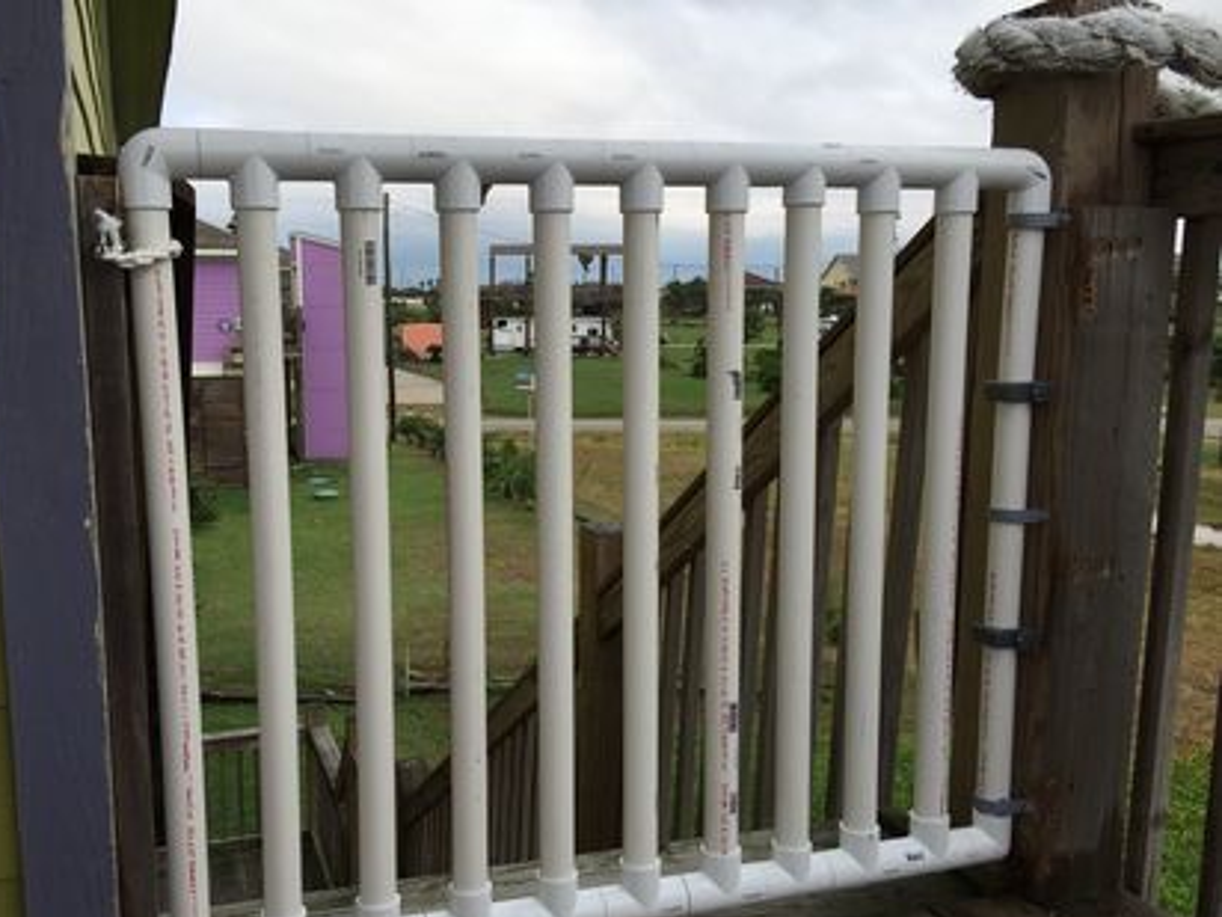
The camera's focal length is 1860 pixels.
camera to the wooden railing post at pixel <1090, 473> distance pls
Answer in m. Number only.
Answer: 2.35
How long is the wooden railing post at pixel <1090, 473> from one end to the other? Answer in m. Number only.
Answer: 1.04
